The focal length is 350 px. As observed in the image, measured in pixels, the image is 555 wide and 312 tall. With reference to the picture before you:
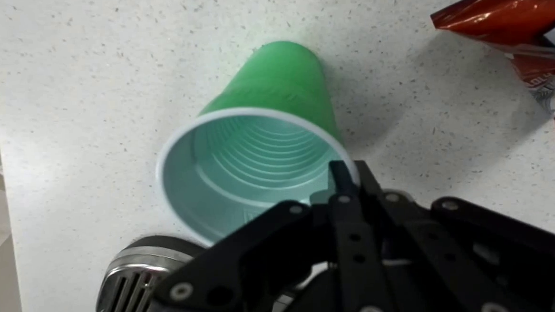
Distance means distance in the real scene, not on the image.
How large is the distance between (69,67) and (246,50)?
136 mm

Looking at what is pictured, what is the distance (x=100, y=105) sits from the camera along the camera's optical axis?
0.281 m

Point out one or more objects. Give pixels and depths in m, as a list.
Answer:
- green cup (282,84): 0.153 m
- bag (530,27): 0.148 m

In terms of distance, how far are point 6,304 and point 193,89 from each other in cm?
119.7

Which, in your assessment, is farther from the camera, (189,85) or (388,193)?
(189,85)

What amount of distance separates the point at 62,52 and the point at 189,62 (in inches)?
3.70

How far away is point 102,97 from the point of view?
27.6 cm

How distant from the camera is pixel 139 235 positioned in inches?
15.26

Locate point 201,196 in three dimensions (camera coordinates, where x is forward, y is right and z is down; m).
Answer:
(0.187, -0.040, 0.022)

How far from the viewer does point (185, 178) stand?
178 millimetres

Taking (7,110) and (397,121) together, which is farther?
(7,110)

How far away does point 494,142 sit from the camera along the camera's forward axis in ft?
0.852

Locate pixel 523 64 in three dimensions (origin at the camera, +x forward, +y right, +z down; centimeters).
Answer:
(18.4, 13.4, -5.0)

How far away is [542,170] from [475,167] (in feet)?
0.167

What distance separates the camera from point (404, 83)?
0.238 meters

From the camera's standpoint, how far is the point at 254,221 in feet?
0.368

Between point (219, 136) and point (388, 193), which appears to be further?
point (219, 136)

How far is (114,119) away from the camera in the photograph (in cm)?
28.8
